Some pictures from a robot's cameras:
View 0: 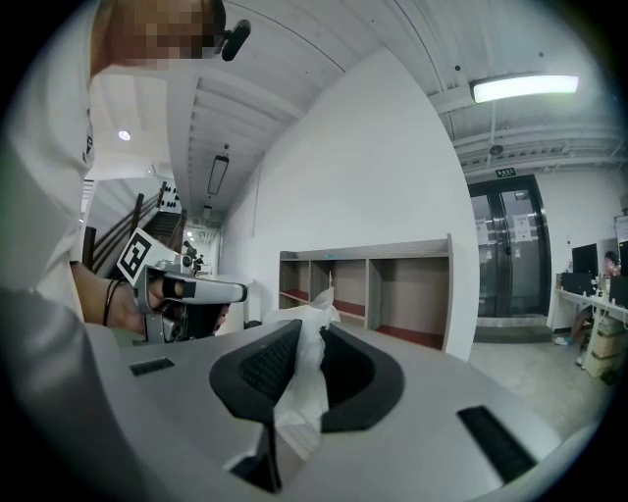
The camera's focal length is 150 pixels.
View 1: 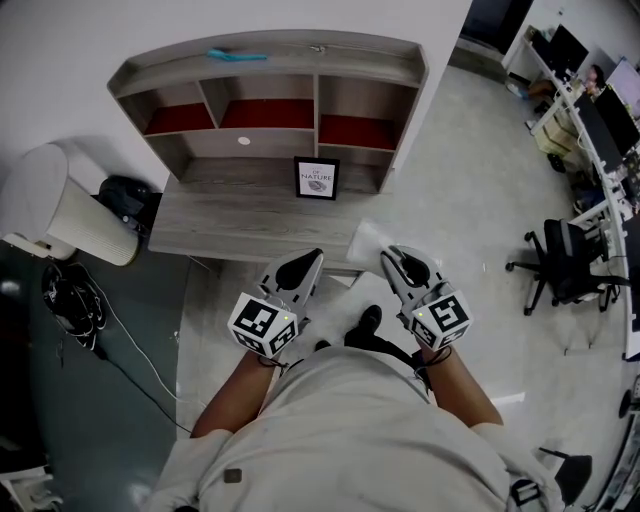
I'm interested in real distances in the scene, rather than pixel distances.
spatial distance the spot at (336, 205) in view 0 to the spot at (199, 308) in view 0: 0.772 m
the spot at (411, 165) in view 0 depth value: 0.504 m
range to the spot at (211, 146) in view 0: 1.682 m
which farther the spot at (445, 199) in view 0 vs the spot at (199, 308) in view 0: the spot at (445, 199) in view 0
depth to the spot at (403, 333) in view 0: 0.441 m
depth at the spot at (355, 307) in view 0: 0.598 m
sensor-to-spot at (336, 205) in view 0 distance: 0.813 m
